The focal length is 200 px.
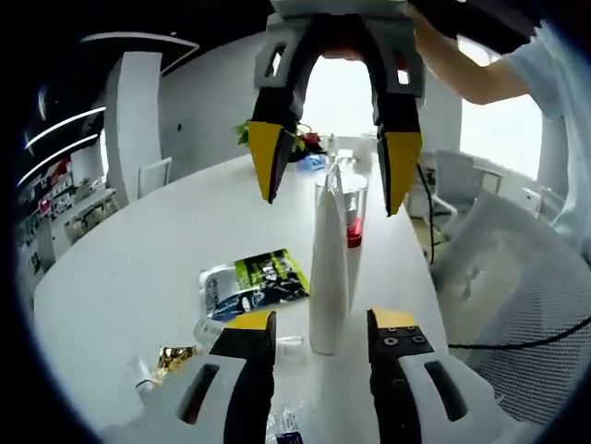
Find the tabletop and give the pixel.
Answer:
(138, 268)

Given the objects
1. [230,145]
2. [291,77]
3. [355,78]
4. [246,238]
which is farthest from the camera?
[230,145]

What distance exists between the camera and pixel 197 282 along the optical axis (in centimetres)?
26.1

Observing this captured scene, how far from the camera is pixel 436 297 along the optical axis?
0.764ft

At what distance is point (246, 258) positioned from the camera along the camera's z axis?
31.4 centimetres

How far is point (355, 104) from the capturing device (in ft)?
6.228

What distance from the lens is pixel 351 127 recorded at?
2024 mm

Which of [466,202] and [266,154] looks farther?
[466,202]

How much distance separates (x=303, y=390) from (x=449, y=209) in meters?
1.218

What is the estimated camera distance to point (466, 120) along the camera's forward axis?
5.385ft

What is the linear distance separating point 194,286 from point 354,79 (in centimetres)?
243.3

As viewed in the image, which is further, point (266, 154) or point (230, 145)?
point (230, 145)

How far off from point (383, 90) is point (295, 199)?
492 mm

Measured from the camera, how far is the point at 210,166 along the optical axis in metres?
2.402

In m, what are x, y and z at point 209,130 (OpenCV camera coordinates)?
(-1.466, -1.337, 2.166)

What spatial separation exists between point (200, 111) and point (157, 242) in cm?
267.5

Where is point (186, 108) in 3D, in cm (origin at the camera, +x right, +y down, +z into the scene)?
(-189.3, -175.5, 201.2)

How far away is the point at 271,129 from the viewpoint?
97 mm
